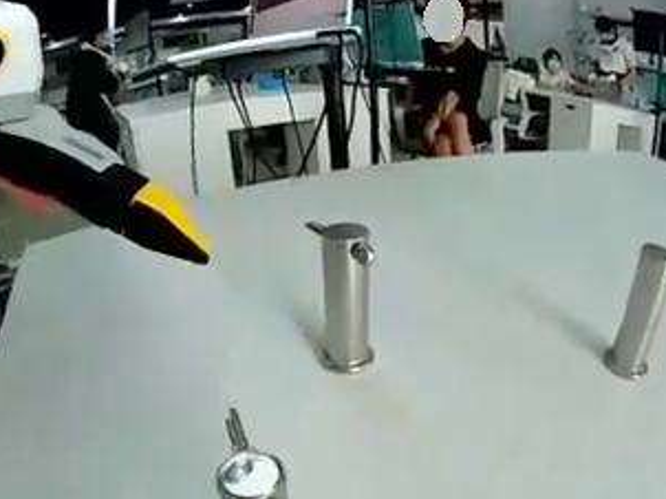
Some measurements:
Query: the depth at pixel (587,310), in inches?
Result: About 10.2 inches.
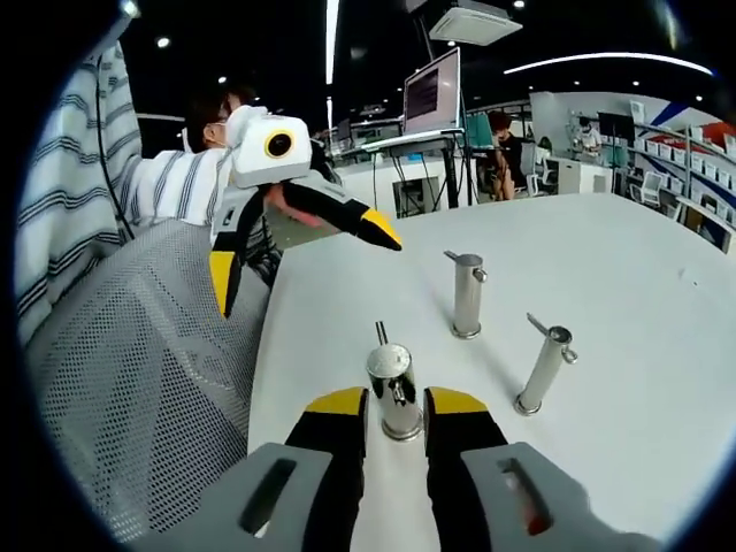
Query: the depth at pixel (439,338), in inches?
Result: About 7.4 inches.
